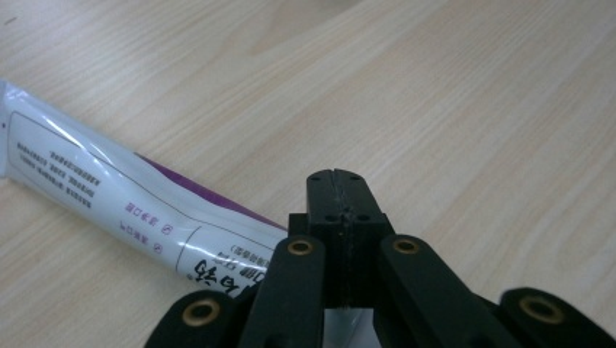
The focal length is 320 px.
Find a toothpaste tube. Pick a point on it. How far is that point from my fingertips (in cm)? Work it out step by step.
Where the fingertips would meet: pixel (336, 191), depth ≈ 11.2 cm
Toothpaste tube: pixel (176, 221), depth ≈ 12.1 cm
Forward = object depth - fingertip depth = 12.1 - 11.2 = 0.9 cm
Right of the fingertips ≈ -6.1 cm
Down from the fingertips ≈ 1.2 cm
Distance = √(forward² + right² + down²) = √(0.9² + (-6.1)² + 1.2²) = 6.3 cm
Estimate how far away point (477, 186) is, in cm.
13.3
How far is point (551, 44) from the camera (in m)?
0.171
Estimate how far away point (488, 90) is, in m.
0.158
